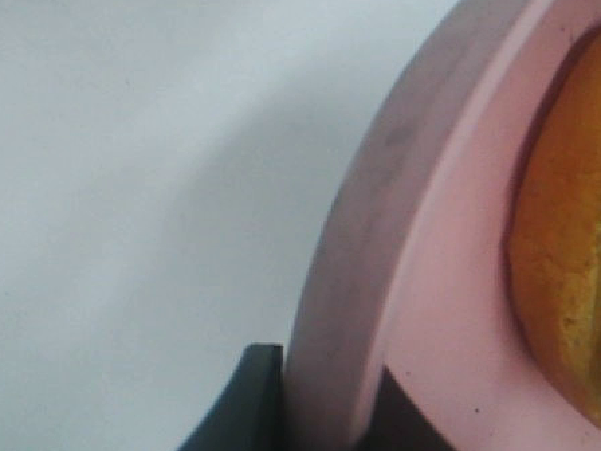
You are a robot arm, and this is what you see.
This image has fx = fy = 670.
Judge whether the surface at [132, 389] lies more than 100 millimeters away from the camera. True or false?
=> true
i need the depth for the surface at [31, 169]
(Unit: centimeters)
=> I'd say 24.8 centimeters.
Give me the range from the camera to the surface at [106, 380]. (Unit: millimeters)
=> 276 millimeters.
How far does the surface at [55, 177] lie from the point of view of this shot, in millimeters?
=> It's 254 millimeters away.
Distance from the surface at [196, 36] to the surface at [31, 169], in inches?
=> It comes to 3.5 inches.
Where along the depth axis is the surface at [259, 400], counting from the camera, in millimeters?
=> Close to 94 millimeters.
